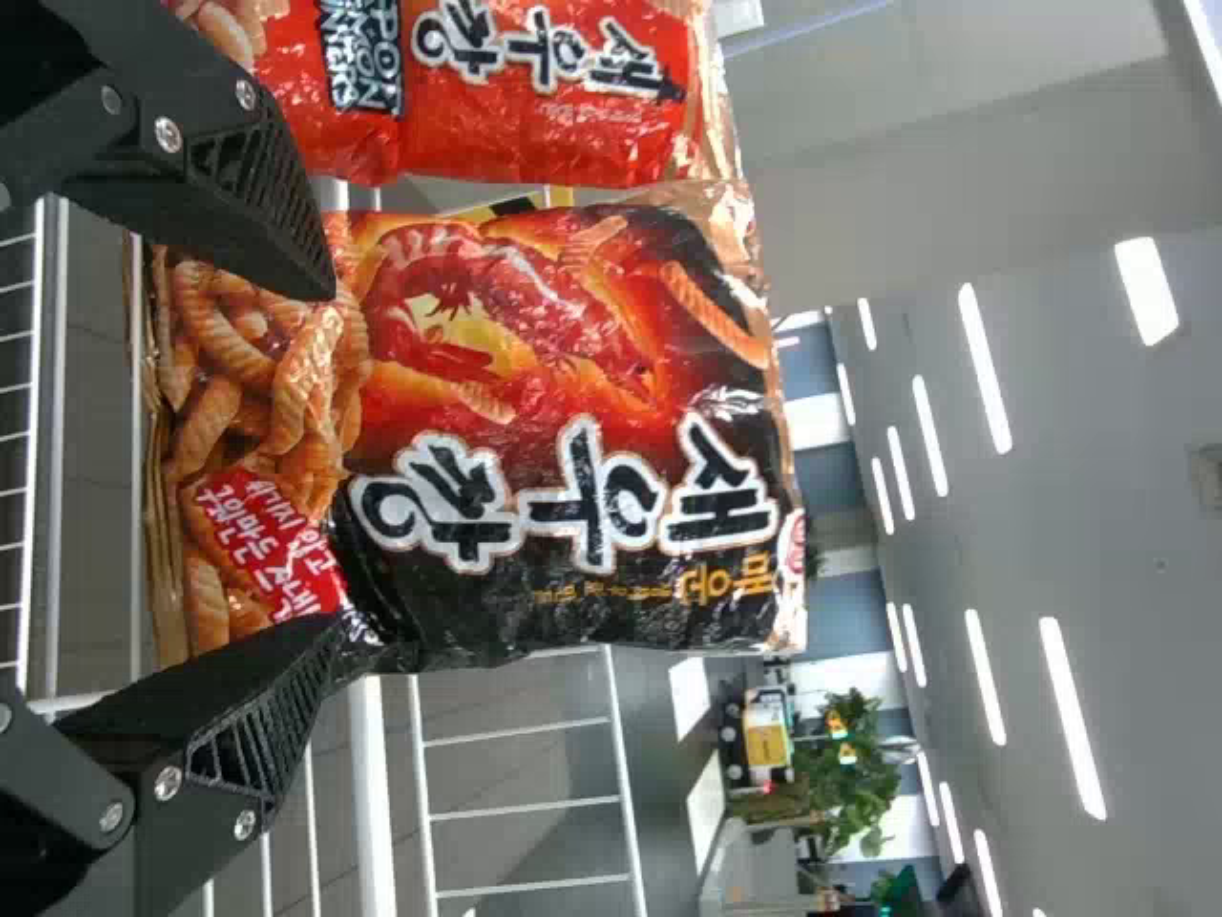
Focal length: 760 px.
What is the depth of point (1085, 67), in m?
1.259
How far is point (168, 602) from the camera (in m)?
0.201
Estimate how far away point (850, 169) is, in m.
1.404
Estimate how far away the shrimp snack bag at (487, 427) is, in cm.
23.3
